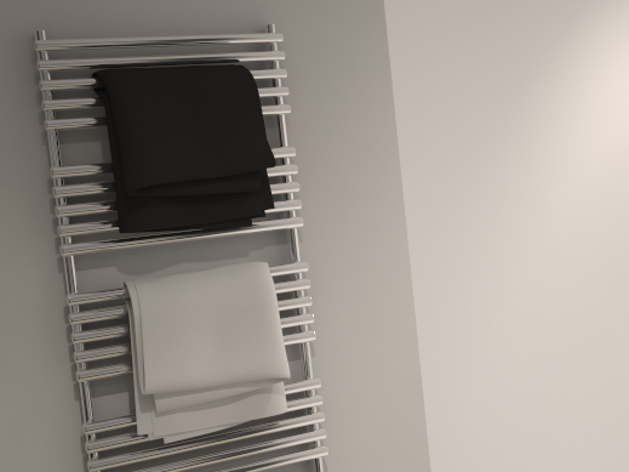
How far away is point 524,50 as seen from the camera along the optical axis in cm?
395

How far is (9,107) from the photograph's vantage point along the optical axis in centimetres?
193

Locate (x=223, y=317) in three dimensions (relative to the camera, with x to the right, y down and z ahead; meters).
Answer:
(-0.17, 0.15, 2.01)

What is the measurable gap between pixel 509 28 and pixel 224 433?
2.44 meters

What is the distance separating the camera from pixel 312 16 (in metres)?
2.18

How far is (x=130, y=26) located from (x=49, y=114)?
233 mm

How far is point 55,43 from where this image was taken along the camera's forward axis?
6.32 ft

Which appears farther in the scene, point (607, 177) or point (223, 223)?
point (607, 177)

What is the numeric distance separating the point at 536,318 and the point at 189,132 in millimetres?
2428

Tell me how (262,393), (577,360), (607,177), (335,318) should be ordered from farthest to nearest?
(577,360), (607,177), (335,318), (262,393)

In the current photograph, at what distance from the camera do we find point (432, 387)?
191 inches

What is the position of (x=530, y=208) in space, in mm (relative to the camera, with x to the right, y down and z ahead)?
(815, -105, 4026)

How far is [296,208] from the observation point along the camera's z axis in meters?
2.12

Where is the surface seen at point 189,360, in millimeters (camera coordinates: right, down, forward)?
(-227, 228, 1967)

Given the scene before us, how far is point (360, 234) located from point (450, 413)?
2666 millimetres

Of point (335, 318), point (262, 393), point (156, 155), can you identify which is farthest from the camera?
point (335, 318)

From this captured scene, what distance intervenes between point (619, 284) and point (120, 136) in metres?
2.23

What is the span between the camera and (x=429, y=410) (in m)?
4.89

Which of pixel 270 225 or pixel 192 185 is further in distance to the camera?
pixel 270 225

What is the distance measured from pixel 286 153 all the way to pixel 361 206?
8.6 inches

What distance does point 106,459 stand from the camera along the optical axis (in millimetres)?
1964

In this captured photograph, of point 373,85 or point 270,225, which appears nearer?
point 270,225

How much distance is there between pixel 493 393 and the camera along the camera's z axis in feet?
14.4
